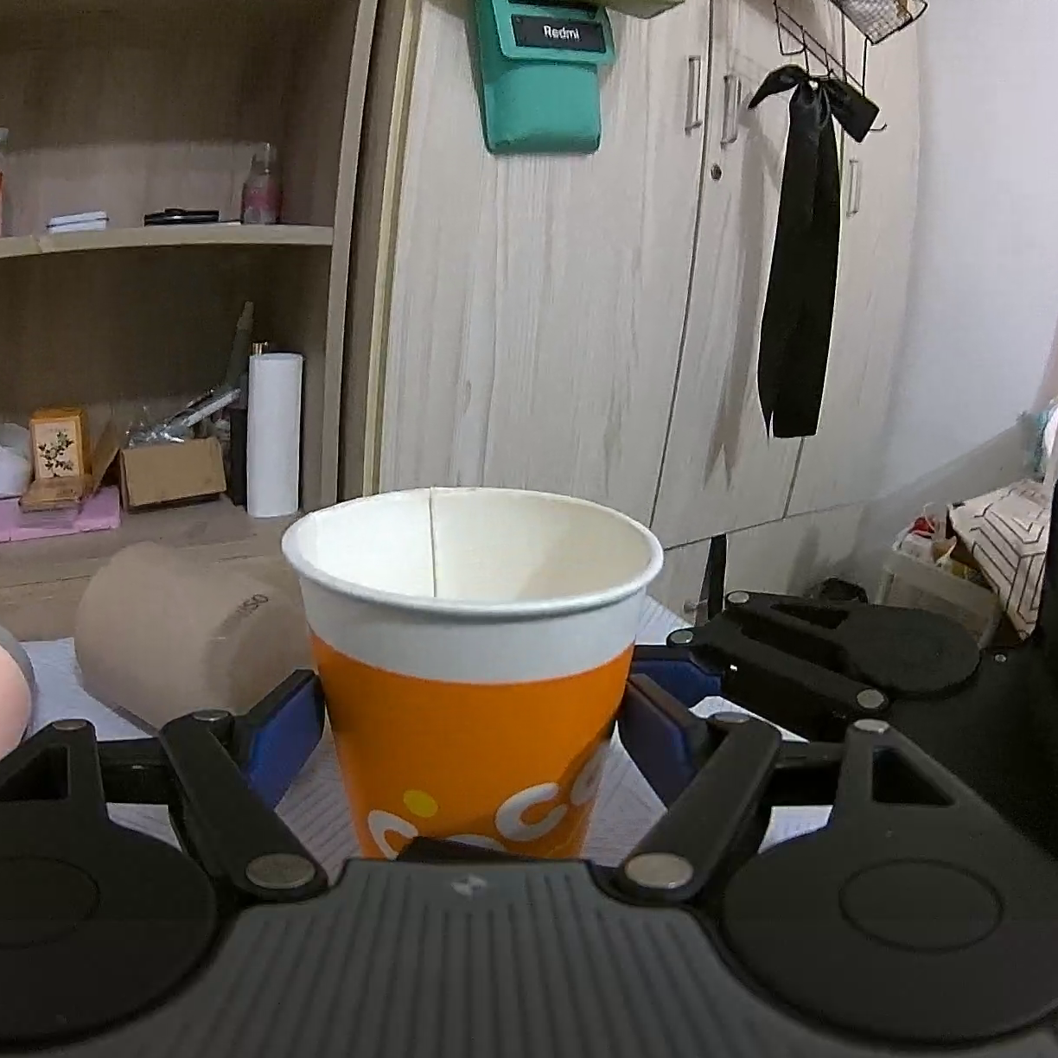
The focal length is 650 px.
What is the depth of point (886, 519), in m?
1.166
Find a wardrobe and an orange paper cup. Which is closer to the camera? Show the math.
Wardrobe: pixel (560, 317), depth ≈ 62.9 cm
Orange paper cup: pixel (474, 621), depth ≈ 9.8 cm
Comparison: 9.8 < 62.9
Closer to the camera: orange paper cup
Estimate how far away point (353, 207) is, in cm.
55.6
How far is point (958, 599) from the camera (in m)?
0.741
